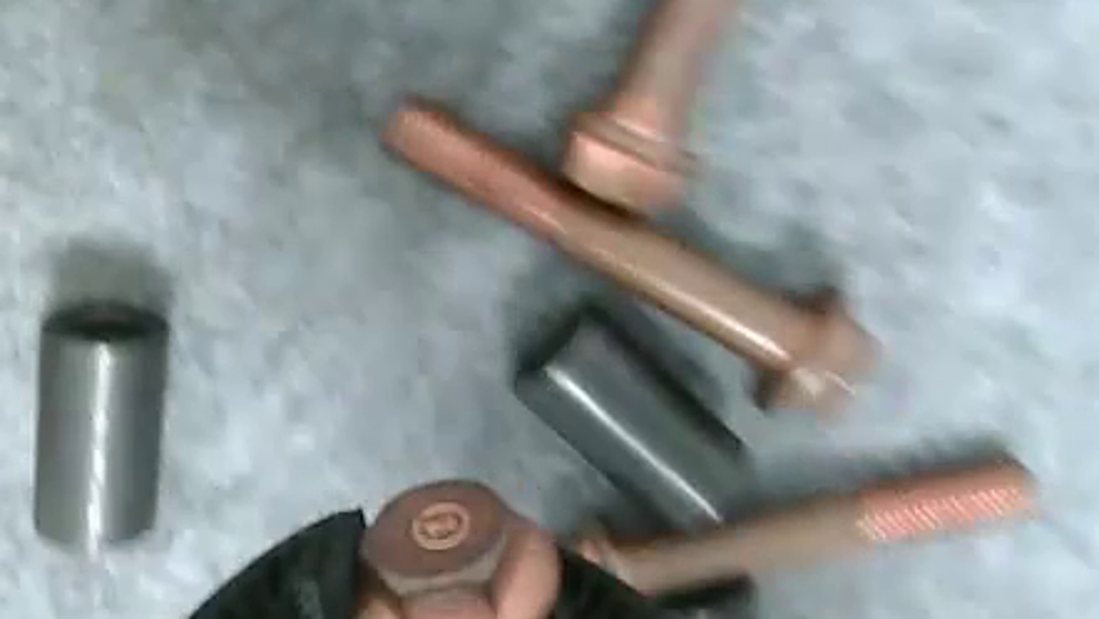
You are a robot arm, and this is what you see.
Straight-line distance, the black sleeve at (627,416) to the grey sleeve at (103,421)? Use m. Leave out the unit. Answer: 0.074
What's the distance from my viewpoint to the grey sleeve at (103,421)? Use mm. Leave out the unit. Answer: 158
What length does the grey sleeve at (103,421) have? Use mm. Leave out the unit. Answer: 37
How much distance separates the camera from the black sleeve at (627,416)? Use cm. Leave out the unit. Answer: 16.0
